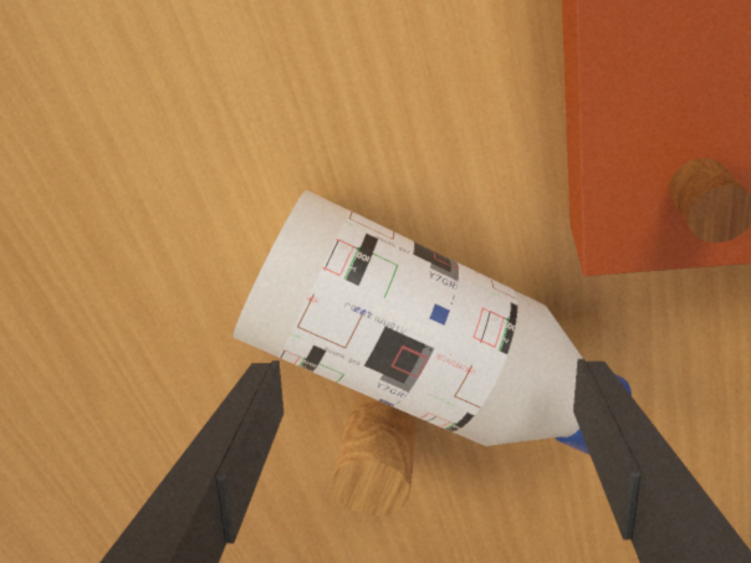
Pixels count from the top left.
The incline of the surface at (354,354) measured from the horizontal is 3°.
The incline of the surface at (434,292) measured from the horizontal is 64°.
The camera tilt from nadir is 34°.
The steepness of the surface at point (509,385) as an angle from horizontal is 26°.
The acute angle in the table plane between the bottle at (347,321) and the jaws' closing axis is 27°.
